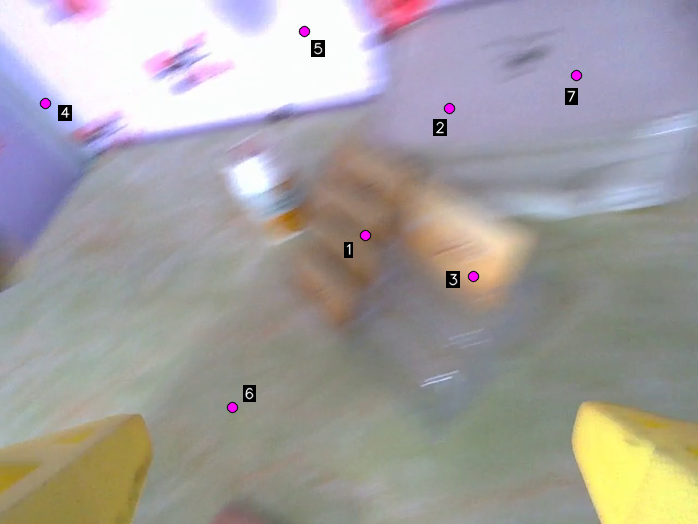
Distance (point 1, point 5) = 33 centimetres
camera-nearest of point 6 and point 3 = Point 3
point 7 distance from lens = 33 centimetres
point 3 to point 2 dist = 15 centimetres
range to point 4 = 69 centimetres
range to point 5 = 52 centimetres
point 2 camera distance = 36 centimetres
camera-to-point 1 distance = 33 centimetres
